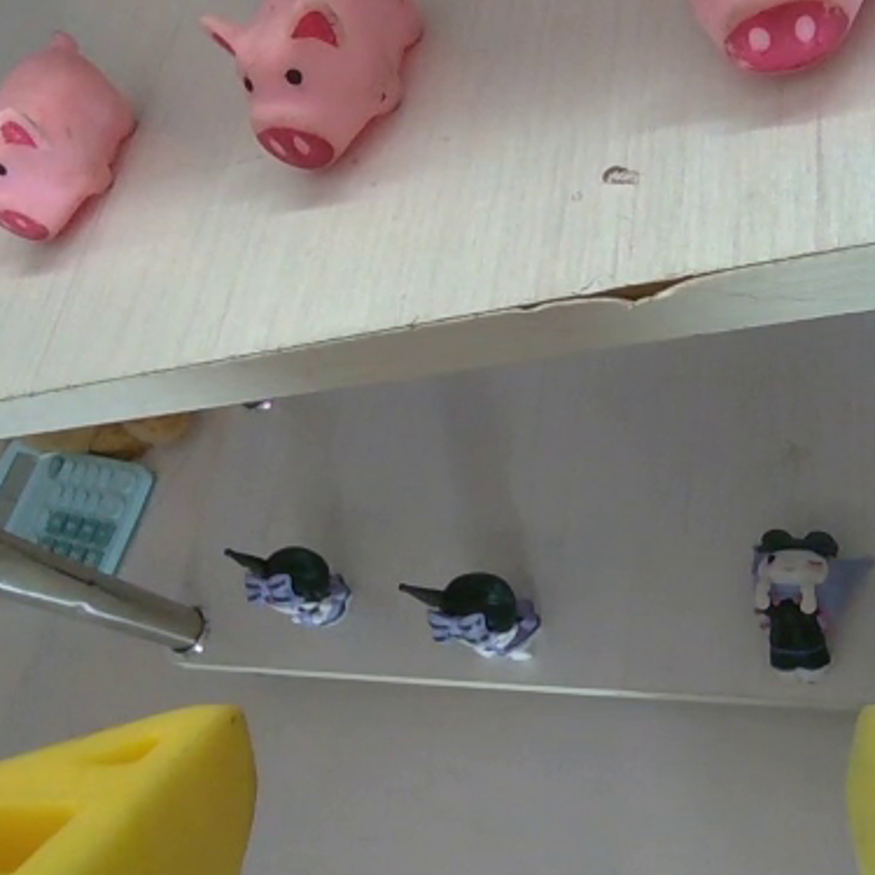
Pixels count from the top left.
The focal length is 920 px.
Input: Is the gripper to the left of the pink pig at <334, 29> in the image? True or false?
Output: false
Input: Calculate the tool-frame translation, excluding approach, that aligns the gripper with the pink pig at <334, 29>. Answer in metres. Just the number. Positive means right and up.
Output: [-0.040, 0.062]
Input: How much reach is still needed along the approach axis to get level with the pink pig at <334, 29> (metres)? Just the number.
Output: 0.113
